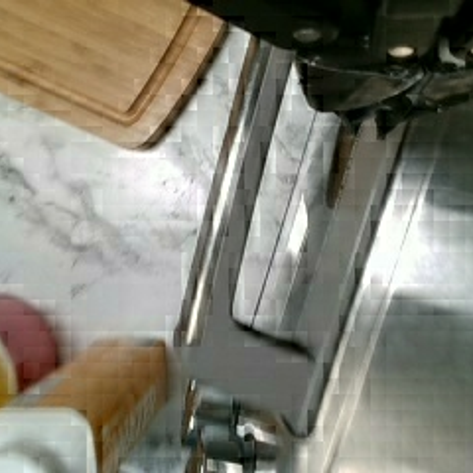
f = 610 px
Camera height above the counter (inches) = 17.4
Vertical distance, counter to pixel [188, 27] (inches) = 0.7
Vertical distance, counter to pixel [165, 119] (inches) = 0.7
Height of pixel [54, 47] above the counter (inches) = 0.7
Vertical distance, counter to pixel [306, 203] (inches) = 1.7
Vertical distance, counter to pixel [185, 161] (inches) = 0.0
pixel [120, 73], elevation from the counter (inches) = 0.8
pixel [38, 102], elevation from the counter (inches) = 0.7
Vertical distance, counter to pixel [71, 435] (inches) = 6.6
